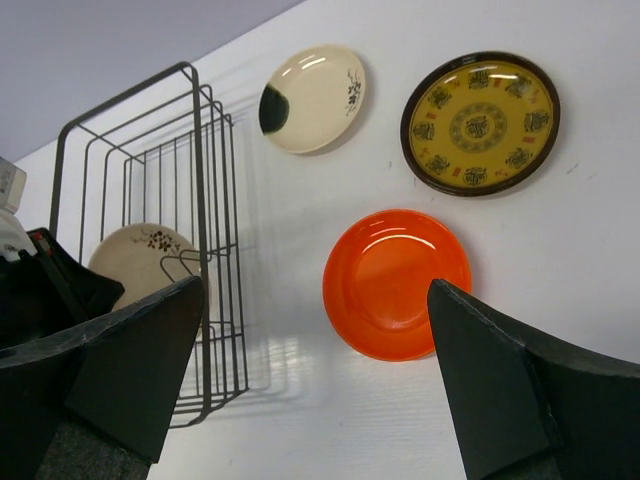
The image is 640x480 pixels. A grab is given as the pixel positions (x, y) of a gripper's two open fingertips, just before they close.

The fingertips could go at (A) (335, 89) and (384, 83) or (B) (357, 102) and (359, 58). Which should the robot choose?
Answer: A

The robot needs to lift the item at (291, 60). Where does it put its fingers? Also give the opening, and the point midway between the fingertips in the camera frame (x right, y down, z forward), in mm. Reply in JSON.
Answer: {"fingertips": [[335, 88], [382, 71]], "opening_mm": 63, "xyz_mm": [37, -195, 485]}

